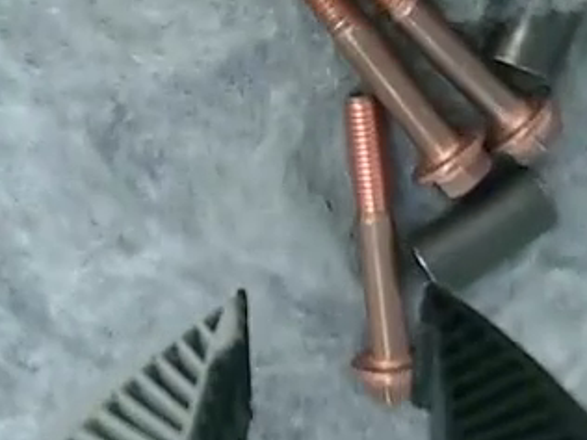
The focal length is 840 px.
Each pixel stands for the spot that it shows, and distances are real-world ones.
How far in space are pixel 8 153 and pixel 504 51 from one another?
115 millimetres

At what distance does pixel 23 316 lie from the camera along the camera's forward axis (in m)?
0.21

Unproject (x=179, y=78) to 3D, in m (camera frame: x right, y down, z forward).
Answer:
(-0.026, -0.032, 0.194)

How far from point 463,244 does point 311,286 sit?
4.0 centimetres

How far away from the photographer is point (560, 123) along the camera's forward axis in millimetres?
190

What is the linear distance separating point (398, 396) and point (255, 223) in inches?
2.17

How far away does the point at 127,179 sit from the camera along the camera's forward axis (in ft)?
0.65

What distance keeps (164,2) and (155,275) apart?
0.211ft

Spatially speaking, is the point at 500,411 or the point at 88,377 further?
the point at 88,377

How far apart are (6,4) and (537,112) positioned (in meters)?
0.12

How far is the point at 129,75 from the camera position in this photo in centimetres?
19.3

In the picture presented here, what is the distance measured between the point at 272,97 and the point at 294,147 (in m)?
0.01

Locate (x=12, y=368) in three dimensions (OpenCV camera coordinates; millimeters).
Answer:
(-69, 37, 211)

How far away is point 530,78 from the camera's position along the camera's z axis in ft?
0.62

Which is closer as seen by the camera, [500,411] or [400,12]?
[500,411]

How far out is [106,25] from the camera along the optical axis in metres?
0.19

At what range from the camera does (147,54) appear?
192 millimetres

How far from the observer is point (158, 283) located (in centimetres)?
20.7

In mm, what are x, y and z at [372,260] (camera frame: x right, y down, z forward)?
(19, 10, 197)

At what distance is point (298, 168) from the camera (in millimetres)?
201
